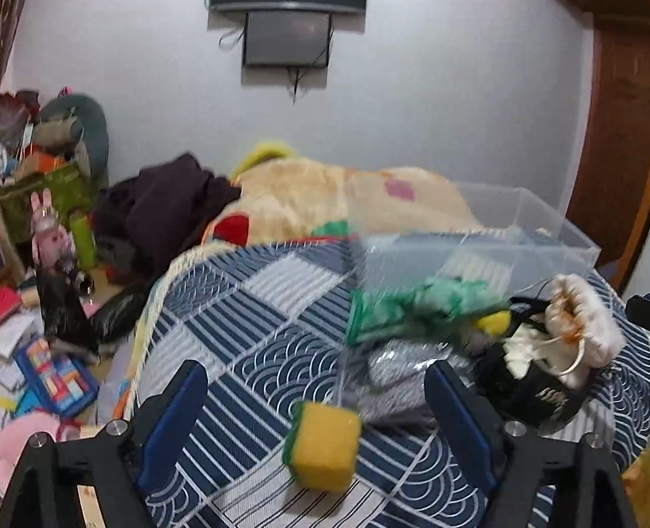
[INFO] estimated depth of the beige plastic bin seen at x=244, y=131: not in frame
[INFO] the spot at x=121, y=258 camera range: 65.4 centimetres
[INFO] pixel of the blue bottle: not in the image
[INFO] blue patterned bed cover position in the image: x=234, y=359
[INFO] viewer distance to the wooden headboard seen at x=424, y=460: wooden headboard not found
